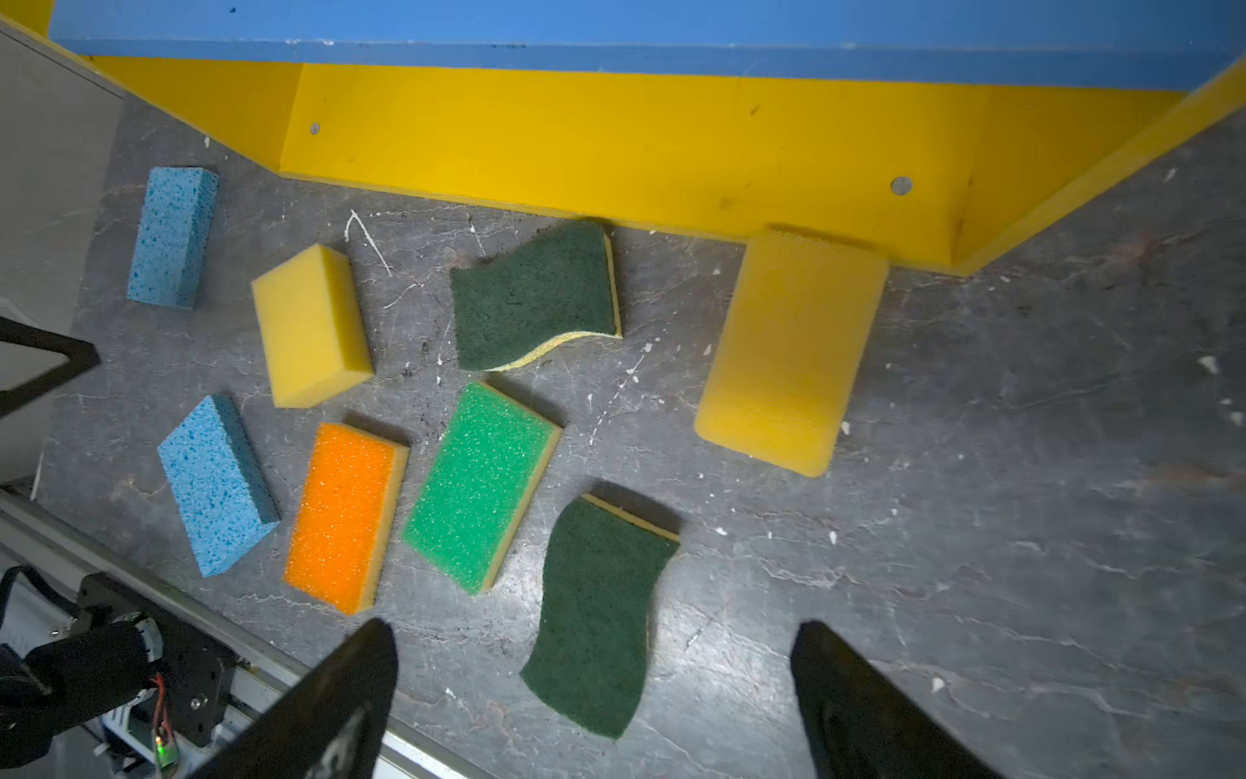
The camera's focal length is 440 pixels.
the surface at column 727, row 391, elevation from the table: 26 millimetres
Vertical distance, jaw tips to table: 179 millimetres
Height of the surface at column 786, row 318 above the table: 26 millimetres
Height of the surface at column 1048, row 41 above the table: 144 millimetres
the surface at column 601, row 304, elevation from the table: 23 millimetres
